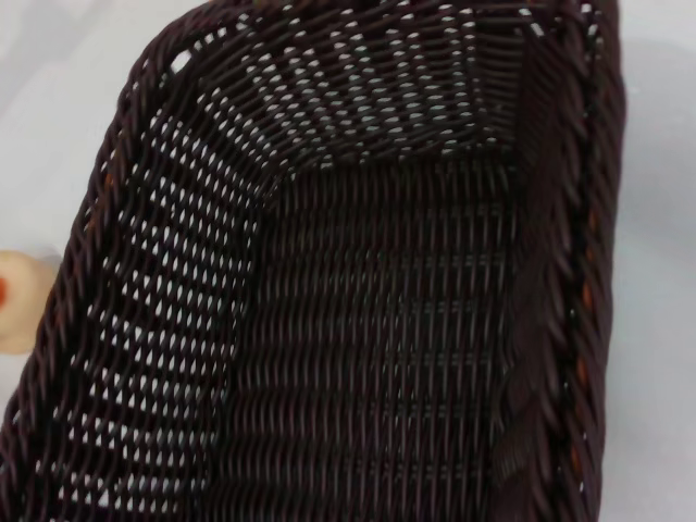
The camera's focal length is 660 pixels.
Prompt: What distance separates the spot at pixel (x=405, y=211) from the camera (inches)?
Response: 14.3 in

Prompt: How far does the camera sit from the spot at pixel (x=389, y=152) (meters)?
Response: 0.374 m

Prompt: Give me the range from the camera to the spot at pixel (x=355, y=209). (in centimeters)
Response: 37.5 cm

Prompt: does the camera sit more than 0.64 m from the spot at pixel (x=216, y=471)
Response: no

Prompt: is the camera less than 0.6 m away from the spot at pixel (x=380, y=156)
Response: yes

